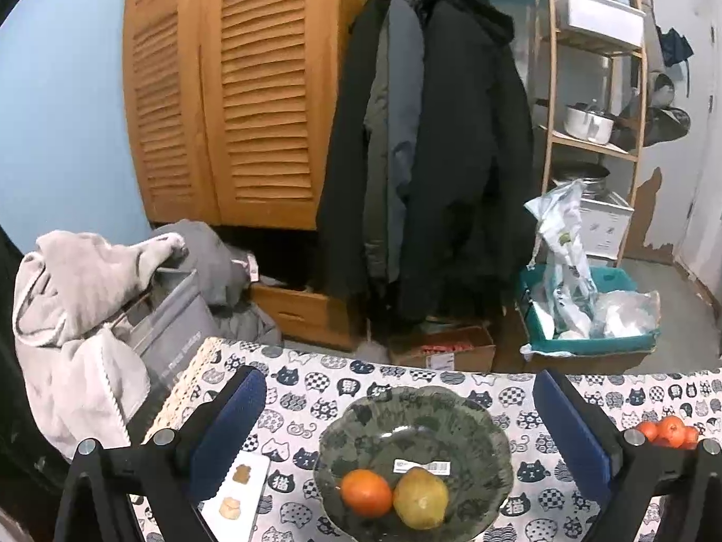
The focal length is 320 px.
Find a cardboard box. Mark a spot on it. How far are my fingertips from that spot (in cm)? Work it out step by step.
Where the fingertips would meet: at (397, 358), depth: about 13.1 cm
Cardboard box: at (404, 350), depth: about 91.0 cm
Forward = object depth - fingertip depth = 91.0 - 13.1 = 77.9 cm
Right of the fingertips: about 2.0 cm
Down from the fingertips: about 18.3 cm
Straight-line distance = sqrt(forward^2 + right^2 + down^2) = sqrt(77.9^2 + 2.0^2 + 18.3^2) = 80.0 cm
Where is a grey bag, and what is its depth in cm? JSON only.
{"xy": [168, 323], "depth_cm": 44.8}
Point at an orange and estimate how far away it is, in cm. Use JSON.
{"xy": [366, 492], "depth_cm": 30.1}
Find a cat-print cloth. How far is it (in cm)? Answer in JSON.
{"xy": [299, 411], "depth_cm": 44.7}
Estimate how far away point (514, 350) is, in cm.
73.0
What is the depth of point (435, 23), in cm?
48.9
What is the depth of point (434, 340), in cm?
92.2
